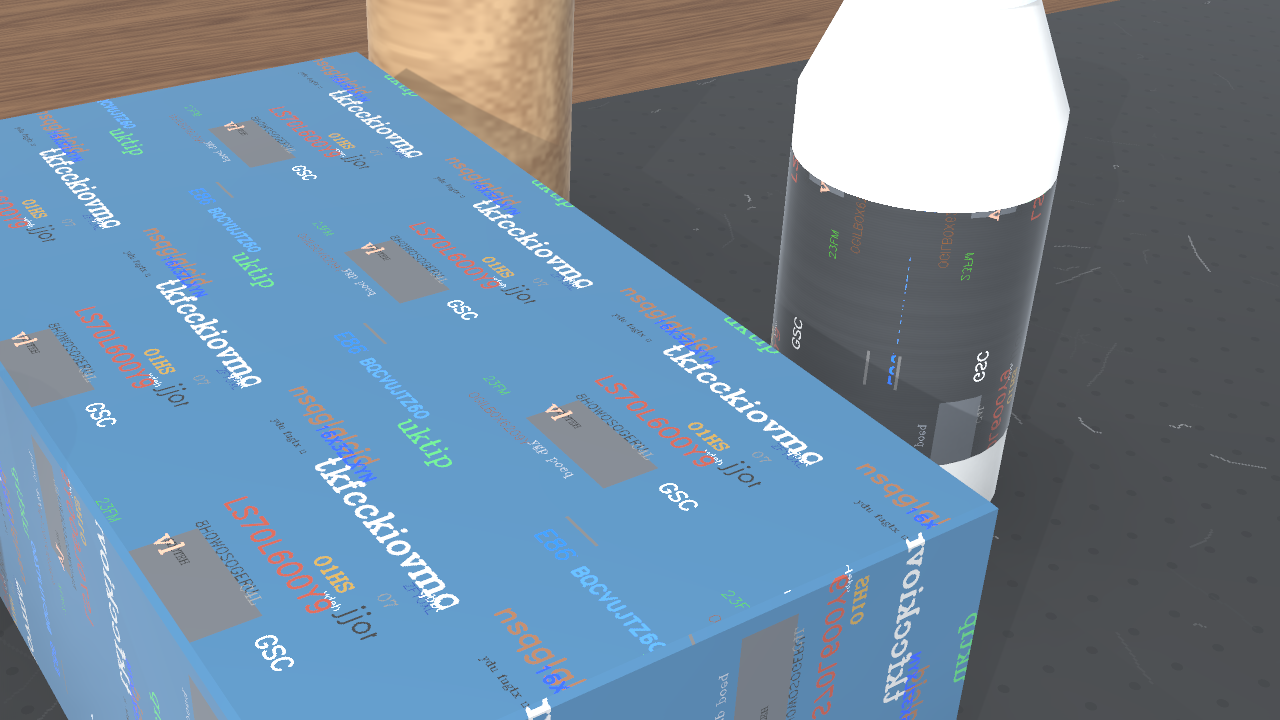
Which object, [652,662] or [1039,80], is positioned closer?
[652,662]

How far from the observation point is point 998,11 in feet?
0.803

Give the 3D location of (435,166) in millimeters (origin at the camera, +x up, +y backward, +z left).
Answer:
(32, -266, 33)

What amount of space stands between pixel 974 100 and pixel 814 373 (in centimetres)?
5.5

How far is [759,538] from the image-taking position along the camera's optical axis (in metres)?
0.186

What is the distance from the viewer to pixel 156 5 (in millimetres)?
2921

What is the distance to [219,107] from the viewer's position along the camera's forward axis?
0.926ft

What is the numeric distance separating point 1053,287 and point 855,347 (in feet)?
0.376

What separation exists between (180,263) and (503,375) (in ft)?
0.181

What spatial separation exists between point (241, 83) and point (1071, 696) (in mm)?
176

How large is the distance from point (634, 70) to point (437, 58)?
2.471 metres

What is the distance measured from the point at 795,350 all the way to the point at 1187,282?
0.136m

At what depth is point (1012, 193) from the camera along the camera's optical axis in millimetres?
254

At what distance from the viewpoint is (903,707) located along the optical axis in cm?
20.3

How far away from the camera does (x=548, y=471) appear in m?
0.195

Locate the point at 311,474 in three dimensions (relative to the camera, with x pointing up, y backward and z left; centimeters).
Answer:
(-1.4, -19.2, 3.9)

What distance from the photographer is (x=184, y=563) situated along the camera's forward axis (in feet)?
0.582

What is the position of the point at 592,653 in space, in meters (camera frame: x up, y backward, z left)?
(-0.030, -0.168, 0.005)

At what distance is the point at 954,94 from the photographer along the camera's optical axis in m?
0.245

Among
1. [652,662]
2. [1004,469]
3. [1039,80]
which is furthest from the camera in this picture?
[1004,469]

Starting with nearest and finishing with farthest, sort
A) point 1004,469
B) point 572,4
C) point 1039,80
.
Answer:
point 1039,80 → point 1004,469 → point 572,4

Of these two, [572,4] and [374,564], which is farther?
[572,4]
